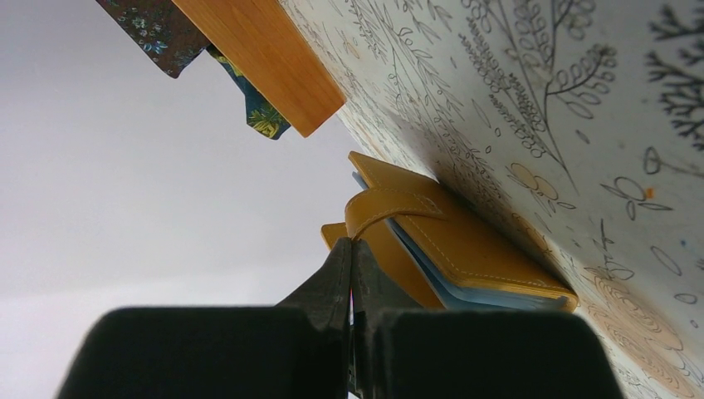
Prompt: The surface at (451,18) is how far from the camera?
Response: 71 mm

Prompt: The surface at (395,95) is how far from the camera?
Response: 154 mm

Prompt: The surface at (282,51) is how far from the camera?
Response: 248 mm

